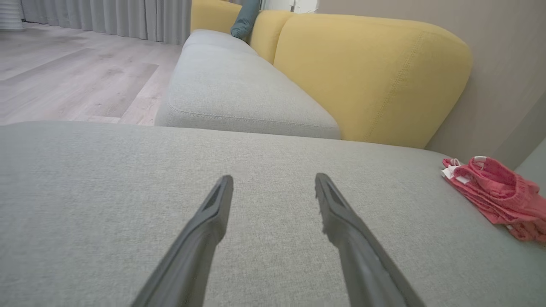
please estimate depth for point column 102, row 87
No need to be exact.
Answer: about 4 feet
Can you tell me which is farther away, point column 141, row 219 or point column 103, row 82?
Answer: point column 103, row 82
Compare point column 210, row 73 with point column 93, row 48: which one is closer to the camera?
Answer: point column 210, row 73
please estimate depth for point column 263, row 13
No need to be exact.
Answer: about 6 feet
In this image, is point column 159, row 233 over 0.4 feet away from the camera? (Y/N)
Answer: Y
